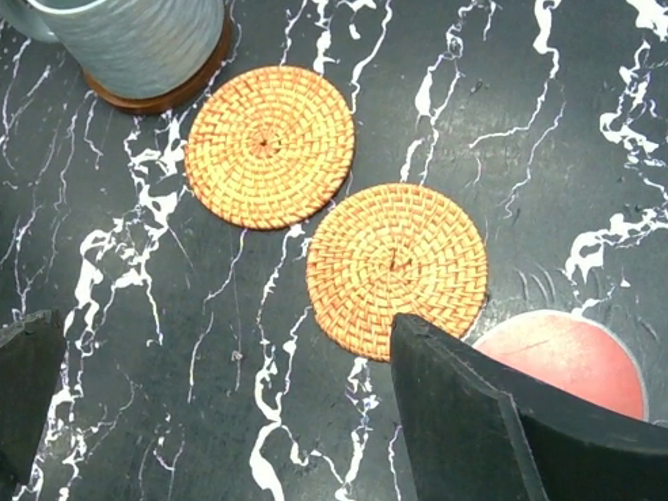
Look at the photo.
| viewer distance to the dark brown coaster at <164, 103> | 37.7cm. |
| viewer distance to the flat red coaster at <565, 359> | 31.0cm. |
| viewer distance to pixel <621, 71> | 34.4cm. |
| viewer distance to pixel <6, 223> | 38.4cm. |
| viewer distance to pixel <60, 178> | 38.6cm. |
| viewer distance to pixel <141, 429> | 33.4cm. |
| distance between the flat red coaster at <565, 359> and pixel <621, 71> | 16.1cm. |
